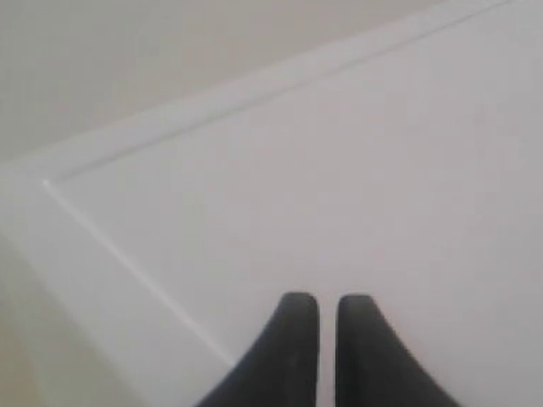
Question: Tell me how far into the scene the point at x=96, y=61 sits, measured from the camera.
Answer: 463 millimeters

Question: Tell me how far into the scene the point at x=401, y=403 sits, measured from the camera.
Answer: 78 millimeters

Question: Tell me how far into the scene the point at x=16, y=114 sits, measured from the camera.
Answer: 449 millimeters

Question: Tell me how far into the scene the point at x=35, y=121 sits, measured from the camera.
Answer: 458 millimeters

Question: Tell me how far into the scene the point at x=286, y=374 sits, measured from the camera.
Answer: 87 millimeters

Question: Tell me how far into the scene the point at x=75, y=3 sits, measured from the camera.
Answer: 439 millimeters

